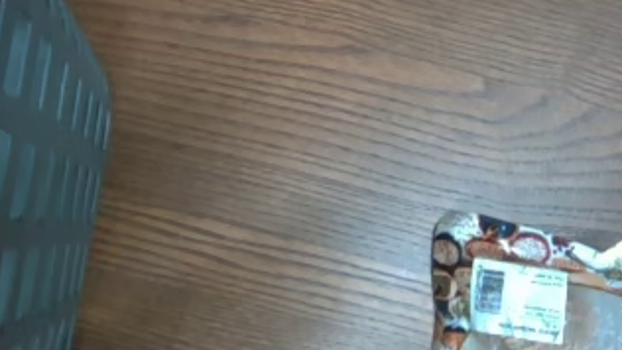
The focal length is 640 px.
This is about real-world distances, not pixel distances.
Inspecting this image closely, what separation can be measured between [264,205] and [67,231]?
120mm

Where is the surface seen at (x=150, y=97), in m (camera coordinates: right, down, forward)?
(-0.095, -0.046, 0.381)

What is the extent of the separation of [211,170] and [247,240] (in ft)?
0.153

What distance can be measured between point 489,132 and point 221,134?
0.159m

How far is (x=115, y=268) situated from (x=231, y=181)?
8.4 cm

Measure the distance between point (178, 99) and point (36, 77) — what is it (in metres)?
0.173

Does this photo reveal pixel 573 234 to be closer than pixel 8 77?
No

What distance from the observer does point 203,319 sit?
36.7 centimetres

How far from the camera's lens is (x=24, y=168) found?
8.26 inches

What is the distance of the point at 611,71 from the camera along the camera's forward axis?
0.388 meters

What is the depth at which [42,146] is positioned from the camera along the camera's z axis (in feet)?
0.749

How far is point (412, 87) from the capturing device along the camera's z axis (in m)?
0.384

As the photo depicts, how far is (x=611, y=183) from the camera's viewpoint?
0.381 meters

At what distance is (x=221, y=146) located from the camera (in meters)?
0.378

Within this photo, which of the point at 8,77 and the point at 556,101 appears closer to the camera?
the point at 8,77

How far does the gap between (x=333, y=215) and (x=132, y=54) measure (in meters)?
0.154

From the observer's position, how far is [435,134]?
382 mm

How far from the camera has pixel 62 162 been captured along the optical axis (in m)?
0.259

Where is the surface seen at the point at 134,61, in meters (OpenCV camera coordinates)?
(-0.105, -0.067, 0.383)

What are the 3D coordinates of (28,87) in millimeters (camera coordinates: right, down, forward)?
(-90, -28, 203)

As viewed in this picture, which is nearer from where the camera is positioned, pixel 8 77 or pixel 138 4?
pixel 8 77
